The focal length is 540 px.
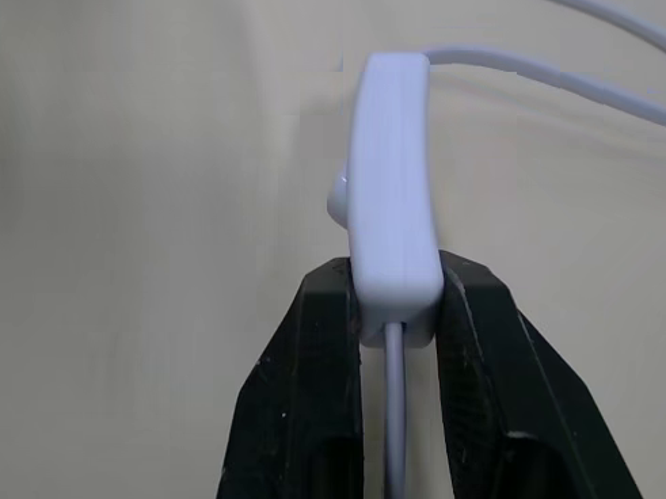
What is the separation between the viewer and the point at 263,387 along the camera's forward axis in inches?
2.68

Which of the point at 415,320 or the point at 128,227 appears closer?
the point at 415,320

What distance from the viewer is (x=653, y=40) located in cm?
19.8

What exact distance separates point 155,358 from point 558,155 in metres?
0.128

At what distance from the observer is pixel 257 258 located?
13.9cm

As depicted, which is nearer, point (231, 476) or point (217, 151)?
point (231, 476)

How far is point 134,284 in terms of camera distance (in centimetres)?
13.2

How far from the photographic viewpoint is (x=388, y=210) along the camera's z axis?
0.087 meters

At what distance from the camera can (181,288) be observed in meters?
0.133

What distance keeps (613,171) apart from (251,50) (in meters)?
0.122

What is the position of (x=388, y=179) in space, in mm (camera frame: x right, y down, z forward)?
(9, -12, 90)

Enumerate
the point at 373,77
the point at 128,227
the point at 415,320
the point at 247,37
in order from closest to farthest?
the point at 415,320 < the point at 373,77 < the point at 128,227 < the point at 247,37

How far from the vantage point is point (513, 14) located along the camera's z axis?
19.7cm

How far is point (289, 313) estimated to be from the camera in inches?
3.00

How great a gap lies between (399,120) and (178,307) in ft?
0.230

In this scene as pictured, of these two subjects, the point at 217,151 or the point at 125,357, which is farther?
the point at 217,151

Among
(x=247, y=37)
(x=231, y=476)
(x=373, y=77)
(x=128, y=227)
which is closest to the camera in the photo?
(x=231, y=476)

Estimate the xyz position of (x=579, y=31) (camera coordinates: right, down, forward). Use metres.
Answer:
(0.093, -0.082, 0.195)

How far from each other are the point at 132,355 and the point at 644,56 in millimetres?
199

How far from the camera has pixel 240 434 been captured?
0.064 metres

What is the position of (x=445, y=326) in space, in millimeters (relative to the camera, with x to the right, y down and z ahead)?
(17, 11, 81)

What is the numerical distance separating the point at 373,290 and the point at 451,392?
18 mm

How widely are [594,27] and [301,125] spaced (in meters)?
0.124
